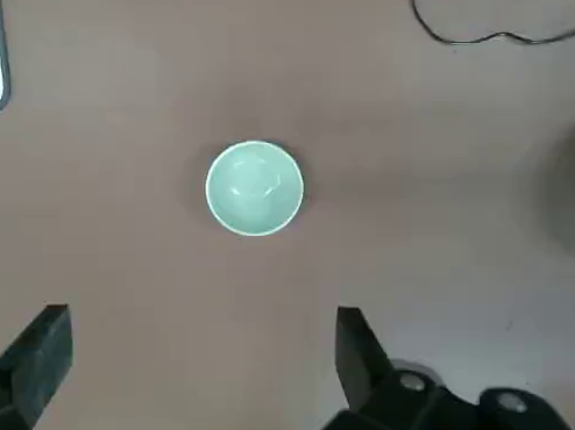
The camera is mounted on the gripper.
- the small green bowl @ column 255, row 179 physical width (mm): 128
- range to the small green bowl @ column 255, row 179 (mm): 605
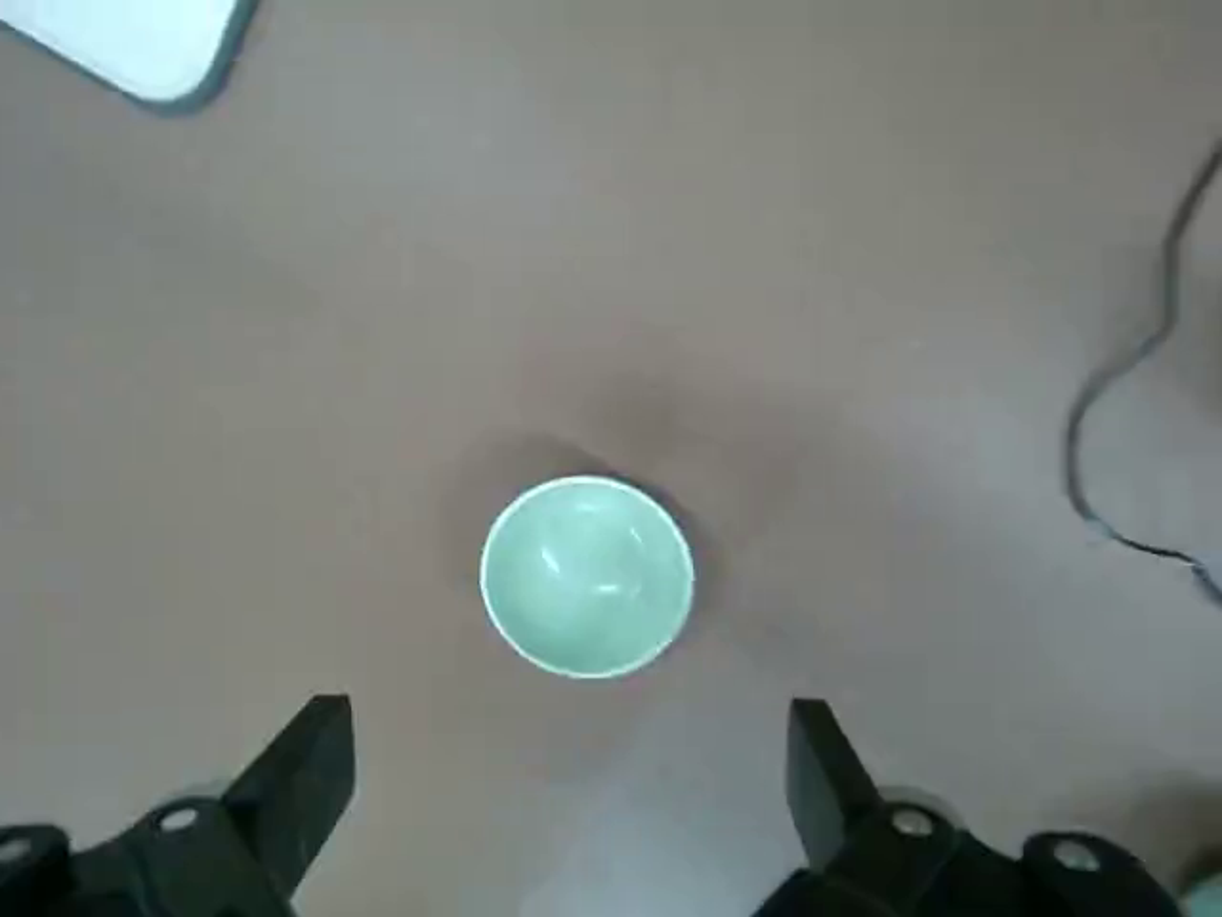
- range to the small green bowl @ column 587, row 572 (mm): 468
